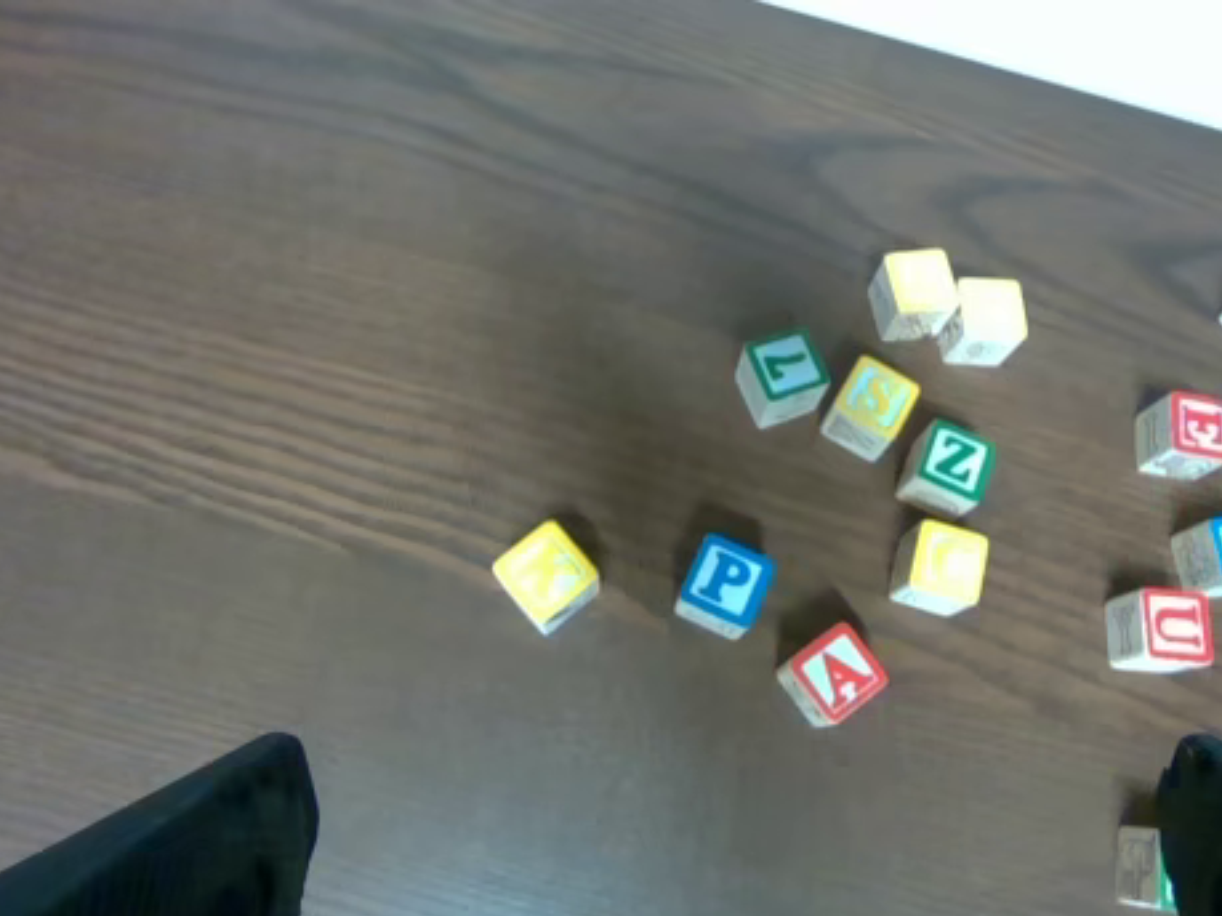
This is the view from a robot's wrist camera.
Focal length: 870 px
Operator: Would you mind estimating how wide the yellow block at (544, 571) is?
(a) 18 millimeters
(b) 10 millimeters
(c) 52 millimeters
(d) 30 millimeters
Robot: (d)
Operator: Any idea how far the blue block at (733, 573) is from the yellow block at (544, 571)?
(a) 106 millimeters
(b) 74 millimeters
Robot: (b)
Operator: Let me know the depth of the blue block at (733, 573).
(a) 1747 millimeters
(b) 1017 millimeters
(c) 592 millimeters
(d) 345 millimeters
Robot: (d)
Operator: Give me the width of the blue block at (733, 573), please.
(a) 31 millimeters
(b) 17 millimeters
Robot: (a)
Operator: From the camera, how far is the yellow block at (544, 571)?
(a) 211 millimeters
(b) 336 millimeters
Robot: (b)
